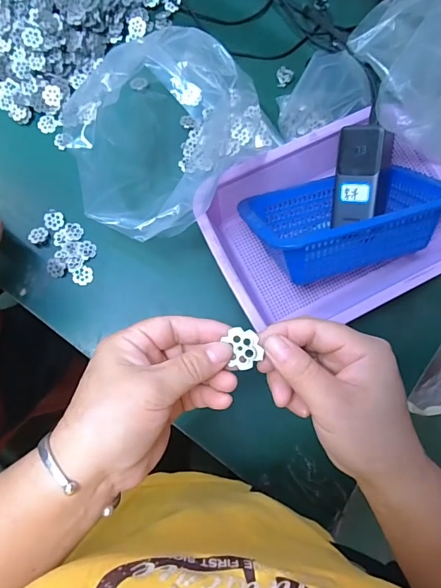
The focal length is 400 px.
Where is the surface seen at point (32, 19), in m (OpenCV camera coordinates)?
(-0.246, -0.360, 0.525)

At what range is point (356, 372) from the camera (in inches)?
9.07

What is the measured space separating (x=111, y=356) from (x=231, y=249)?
33.0 cm

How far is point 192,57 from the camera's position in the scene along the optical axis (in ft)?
1.932

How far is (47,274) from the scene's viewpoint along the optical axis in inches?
20.52

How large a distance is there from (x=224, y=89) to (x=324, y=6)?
22.3cm

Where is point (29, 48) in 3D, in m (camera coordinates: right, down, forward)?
(-0.255, -0.328, 0.537)

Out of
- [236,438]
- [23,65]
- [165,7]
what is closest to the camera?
[236,438]

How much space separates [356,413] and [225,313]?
0.999 ft

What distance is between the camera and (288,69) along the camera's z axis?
0.592 m

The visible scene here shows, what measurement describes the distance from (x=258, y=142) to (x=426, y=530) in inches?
19.23

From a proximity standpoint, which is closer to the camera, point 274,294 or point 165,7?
point 274,294

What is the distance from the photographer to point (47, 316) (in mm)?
511

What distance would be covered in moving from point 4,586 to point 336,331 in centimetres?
22.3

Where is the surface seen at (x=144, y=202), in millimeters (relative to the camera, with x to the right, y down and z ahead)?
(-102, -122, 536)

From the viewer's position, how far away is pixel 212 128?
1.872 ft

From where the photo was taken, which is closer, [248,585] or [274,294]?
[248,585]

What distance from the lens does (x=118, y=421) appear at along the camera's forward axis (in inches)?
8.13

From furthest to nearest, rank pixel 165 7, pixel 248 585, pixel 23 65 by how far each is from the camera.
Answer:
pixel 165 7 > pixel 23 65 > pixel 248 585

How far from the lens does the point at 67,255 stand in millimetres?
522

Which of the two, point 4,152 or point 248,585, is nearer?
point 248,585

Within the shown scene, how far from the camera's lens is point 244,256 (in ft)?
1.756

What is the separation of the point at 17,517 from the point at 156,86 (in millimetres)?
548
